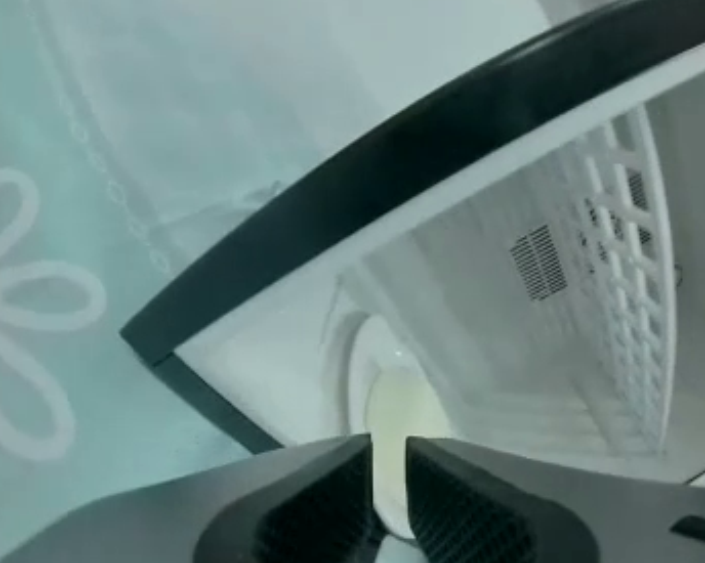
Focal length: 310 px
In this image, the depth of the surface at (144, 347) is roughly 4.9 in.
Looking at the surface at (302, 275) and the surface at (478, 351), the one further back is the surface at (478, 351).
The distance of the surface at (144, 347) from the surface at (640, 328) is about 11.8 in.
